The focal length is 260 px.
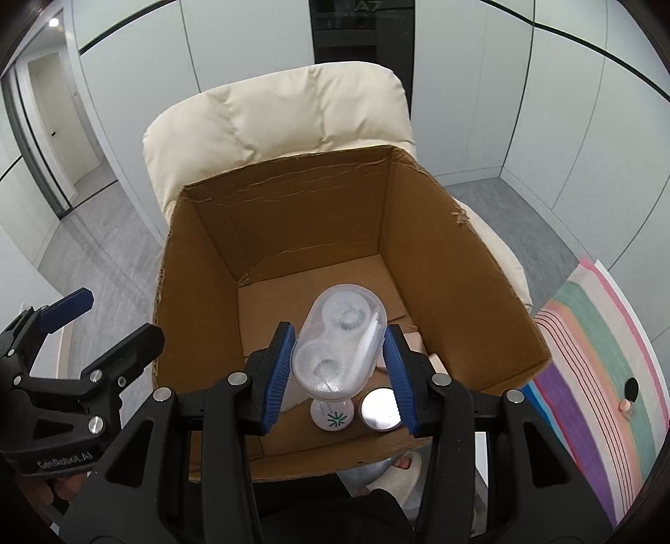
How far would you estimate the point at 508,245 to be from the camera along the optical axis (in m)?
1.00

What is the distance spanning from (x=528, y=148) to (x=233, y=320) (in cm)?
156.7

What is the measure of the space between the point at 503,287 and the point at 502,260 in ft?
0.56

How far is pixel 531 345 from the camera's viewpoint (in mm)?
147

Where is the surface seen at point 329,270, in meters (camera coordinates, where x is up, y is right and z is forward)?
(-0.011, -0.010, 0.445)

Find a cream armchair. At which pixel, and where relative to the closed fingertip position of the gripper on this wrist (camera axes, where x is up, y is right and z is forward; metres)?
(272, 121), offset (0.294, -0.115, 0.278)

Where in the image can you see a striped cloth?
(595, 356)

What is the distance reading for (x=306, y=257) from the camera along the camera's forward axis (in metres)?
0.43

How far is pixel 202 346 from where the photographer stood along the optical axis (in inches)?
8.97

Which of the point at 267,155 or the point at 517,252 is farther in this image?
the point at 517,252

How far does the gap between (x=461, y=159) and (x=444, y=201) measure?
46.09 inches

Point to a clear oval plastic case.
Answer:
(339, 343)

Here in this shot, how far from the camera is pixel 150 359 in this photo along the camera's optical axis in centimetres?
9.9

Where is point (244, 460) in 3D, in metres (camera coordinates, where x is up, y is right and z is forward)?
(-0.049, -0.023, 0.047)

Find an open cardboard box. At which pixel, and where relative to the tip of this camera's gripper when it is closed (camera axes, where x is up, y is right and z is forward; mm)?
(272, 218), offset (100, -89, 220)

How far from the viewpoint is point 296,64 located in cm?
63.0

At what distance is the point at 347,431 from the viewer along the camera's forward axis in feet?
0.93

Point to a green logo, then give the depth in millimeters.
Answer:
(333, 419), 284 millimeters

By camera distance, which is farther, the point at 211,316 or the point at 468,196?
the point at 468,196

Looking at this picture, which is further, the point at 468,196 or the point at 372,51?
the point at 468,196

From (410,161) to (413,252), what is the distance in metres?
0.12

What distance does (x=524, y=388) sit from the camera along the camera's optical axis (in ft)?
0.84
